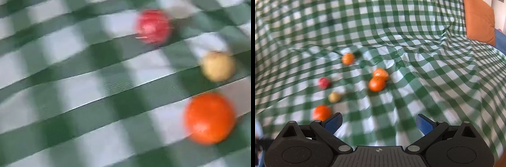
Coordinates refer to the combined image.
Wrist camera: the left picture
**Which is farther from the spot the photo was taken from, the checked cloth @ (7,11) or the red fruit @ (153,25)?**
the checked cloth

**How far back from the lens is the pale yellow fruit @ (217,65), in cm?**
approx. 24.8 cm

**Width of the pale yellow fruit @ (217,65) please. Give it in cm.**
approx. 2.8 cm

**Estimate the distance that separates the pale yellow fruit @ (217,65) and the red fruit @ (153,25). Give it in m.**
approx. 0.064 m

